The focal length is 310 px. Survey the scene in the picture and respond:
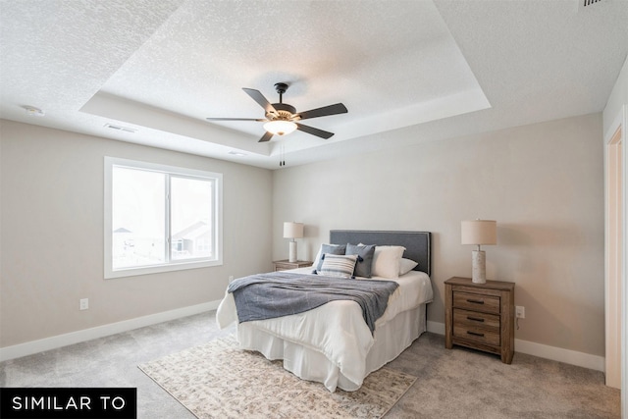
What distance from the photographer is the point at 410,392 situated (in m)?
2.49

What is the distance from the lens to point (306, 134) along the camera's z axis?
436 centimetres

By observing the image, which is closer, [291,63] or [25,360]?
[291,63]

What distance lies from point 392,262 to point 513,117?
77.8 inches

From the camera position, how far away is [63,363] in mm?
3025

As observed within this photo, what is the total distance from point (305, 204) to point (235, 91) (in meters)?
2.71

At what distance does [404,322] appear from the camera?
11.1 feet

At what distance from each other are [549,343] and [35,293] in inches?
213

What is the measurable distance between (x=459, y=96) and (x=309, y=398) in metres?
3.05

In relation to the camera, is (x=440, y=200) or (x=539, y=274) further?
(x=440, y=200)

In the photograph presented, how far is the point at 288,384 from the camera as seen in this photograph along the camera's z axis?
2.62m

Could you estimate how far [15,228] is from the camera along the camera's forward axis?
324cm

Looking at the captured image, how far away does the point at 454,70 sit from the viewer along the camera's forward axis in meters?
2.64

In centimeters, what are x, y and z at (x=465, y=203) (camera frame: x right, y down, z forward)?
(182, -7, 375)

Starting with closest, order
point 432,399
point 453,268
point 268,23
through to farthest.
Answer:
point 268,23 → point 432,399 → point 453,268

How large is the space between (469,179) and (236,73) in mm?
2841

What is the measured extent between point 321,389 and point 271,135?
239 cm

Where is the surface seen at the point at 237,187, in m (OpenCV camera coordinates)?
(-1.33, -0.38, 5.47)

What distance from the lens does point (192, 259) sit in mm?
4902

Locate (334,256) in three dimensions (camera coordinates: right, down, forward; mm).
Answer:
(245, 575, 3814)

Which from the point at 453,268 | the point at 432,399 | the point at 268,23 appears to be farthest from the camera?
the point at 453,268

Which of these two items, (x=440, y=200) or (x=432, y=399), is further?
(x=440, y=200)

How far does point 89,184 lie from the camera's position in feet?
12.4
